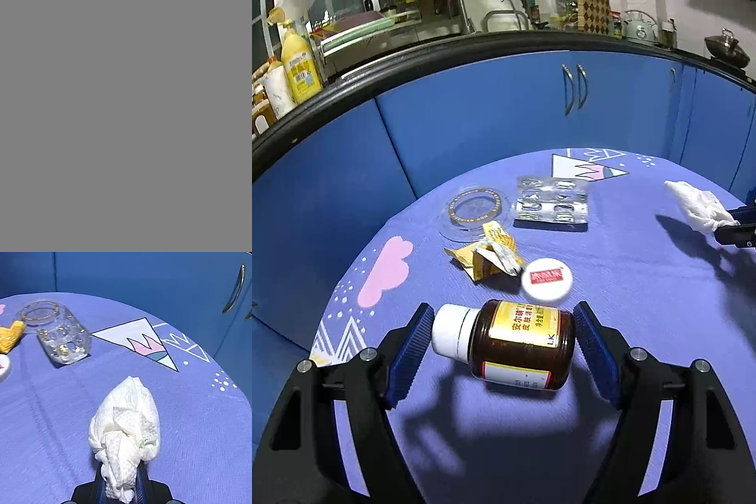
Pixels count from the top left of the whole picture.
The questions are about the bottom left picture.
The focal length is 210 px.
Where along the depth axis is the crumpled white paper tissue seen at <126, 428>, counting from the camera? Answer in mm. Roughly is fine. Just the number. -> 115
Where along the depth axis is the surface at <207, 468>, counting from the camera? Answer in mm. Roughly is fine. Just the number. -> 159
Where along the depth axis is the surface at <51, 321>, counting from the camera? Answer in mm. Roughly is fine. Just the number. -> 263
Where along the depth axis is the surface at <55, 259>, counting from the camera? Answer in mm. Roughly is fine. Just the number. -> 337
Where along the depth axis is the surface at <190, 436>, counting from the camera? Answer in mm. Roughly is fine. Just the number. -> 179
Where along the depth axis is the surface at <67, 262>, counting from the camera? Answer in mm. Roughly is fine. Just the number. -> 341
